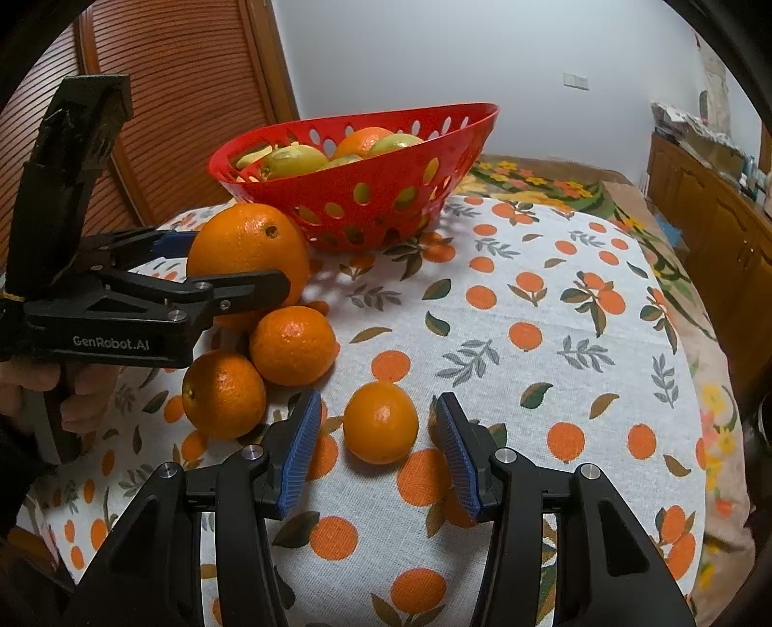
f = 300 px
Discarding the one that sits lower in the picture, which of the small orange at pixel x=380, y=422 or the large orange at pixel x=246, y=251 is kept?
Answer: The large orange
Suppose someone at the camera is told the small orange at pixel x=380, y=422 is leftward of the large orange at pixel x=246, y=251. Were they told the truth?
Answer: No
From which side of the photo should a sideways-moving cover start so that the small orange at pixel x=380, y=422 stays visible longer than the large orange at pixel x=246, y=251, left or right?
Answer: Left
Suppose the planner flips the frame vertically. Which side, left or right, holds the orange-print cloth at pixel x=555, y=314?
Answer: Right
